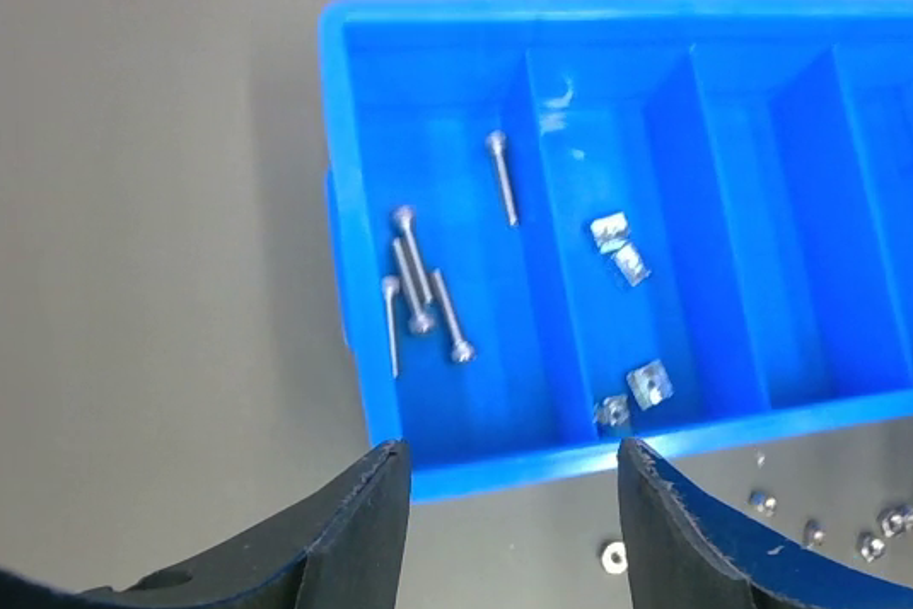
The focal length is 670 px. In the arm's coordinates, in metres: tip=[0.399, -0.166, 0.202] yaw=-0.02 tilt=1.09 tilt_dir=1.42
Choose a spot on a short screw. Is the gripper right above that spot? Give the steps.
Short screw: pixel (461, 352)
Going straight down, the gripper lands at: (453, 476)
Offset right in the image ≈ 0.012 m
Offset up in the image ≈ 0.062 m
Image right, in the arm's axes = (cos(yaw), sin(yaw)) = (cos(-0.02), sin(-0.02)) = (1.000, -0.020)
Image up, in the arm's axes = (-sin(yaw), cos(yaw)) = (0.020, 1.000)
Move = offset right × image right + offset up × image up = 0.012 × (1.000, -0.020) + 0.062 × (0.020, 1.000) = (0.013, 0.062) m
Target = tip + move = (0.399, -0.166) + (0.013, 0.062) = (0.412, -0.104) m
Distance to move = √(0.013² + 0.062²) = 0.063 m
Lined up (within 0.02 m)? 0.063 ≥ 0.02, so no
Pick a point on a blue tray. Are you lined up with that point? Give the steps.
Blue tray: pixel (823, 171)
Going straight down, the gripper lands at: (453, 476)
Offset right in the image ≈ 0.204 m
Offset up in the image ≈ 0.165 m
Image right, in the arm's axes = (cos(yaw), sin(yaw)) = (cos(-0.02), sin(-0.02)) = (1.000, -0.020)
Image up, in the arm's axes = (-sin(yaw), cos(yaw)) = (0.020, 1.000)
Move = offset right × image right + offset up × image up = 0.204 × (1.000, -0.020) + 0.165 × (0.020, 1.000) = (0.207, 0.161) m
Target = tip + move = (0.399, -0.166) + (0.207, 0.161) = (0.606, -0.005) m
Distance to move = √(0.207² + 0.161²) = 0.262 m
Lined up (within 0.02 m)? 0.262 ≥ 0.02, so no
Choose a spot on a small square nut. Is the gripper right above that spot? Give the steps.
Small square nut: pixel (610, 231)
Going straight down, the gripper lands at: (453, 476)
Offset right in the image ≈ 0.089 m
Offset up in the image ≈ 0.131 m
Image right, in the arm's axes = (cos(yaw), sin(yaw)) = (cos(-0.02), sin(-0.02)) = (1.000, -0.020)
Image up, in the arm's axes = (-sin(yaw), cos(yaw)) = (0.020, 1.000)
Move = offset right × image right + offset up × image up = 0.089 × (1.000, -0.020) + 0.131 × (0.020, 1.000) = (0.092, 0.129) m
Target = tip + move = (0.399, -0.166) + (0.092, 0.129) = (0.491, -0.037) m
Distance to move = √(0.092² + 0.129²) = 0.158 m
Lined up (within 0.02 m)? 0.158 ≥ 0.02, so no
